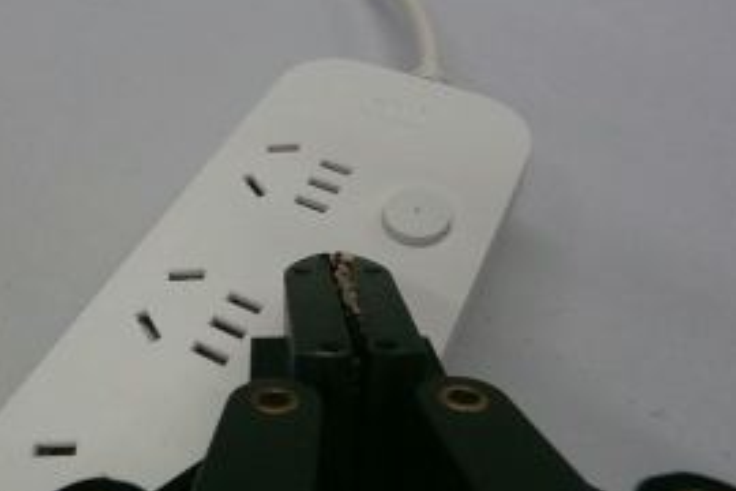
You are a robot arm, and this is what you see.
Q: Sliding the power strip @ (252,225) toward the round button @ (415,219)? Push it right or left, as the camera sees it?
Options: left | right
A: right
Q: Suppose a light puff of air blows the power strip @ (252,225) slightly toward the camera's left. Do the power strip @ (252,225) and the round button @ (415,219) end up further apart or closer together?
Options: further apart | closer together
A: further apart
